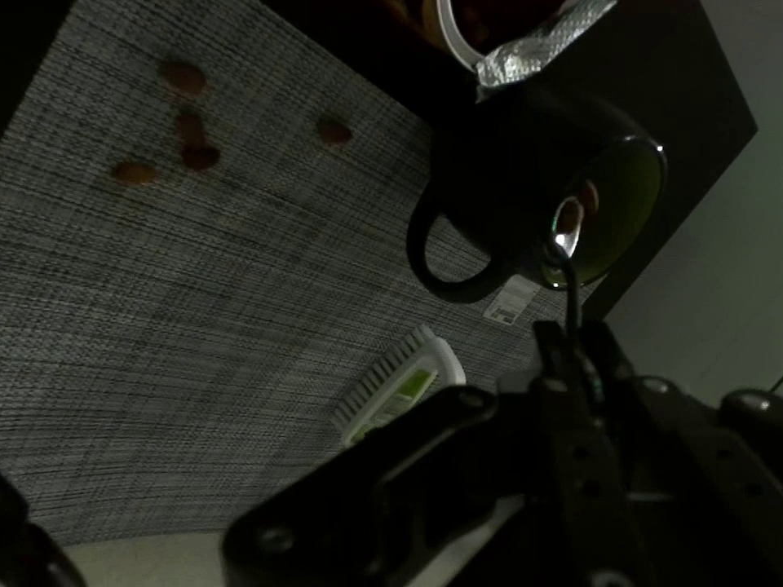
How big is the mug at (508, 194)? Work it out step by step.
Real size ≈ 11.5 cm
Endpoints: (430, 173), (638, 231)
Apparent size = √((638 - 430)² + (231 - 173)²) = 216 px
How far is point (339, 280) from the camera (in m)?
0.364
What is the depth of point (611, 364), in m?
0.141
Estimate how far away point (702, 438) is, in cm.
10.1
